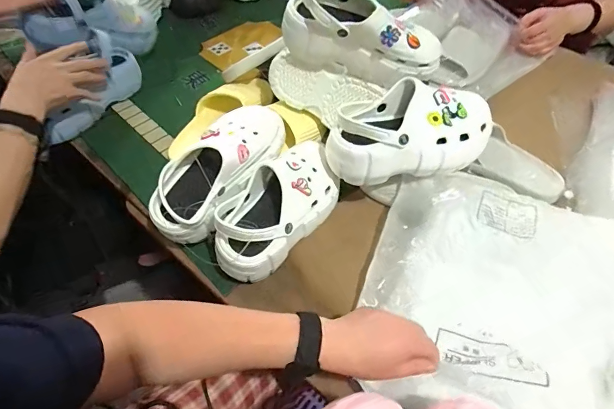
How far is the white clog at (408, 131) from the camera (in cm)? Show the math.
Opposite edges: (324, 150), (493, 122)
Physical span ≈ 25.4 cm
Apparent span = √((493 − 324)² + (150 − 122)²) = 171 px
Focal length ≈ 390 px
Depth = focal length × physical span / apparent span = 390 × 25.4 / 171 = 57.9 cm
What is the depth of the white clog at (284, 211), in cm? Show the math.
Opposite edges: (218, 266), (325, 159)
Physical span ≈ 22.2 cm
Apparent span = √((325 − 218)² + (266 − 159)²) = 151 px
Depth = focal length × physical span / apparent span = 390 × 22.2 / 151 = 57.3 cm
